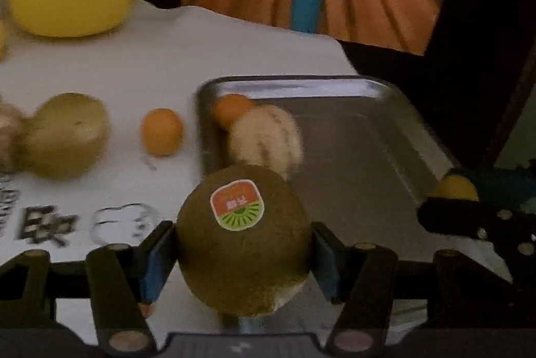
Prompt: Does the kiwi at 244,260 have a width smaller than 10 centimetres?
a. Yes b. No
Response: a

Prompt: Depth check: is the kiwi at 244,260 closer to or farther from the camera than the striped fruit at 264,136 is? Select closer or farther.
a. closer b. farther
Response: a

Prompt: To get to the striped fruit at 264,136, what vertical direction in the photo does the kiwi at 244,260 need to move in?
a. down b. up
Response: b

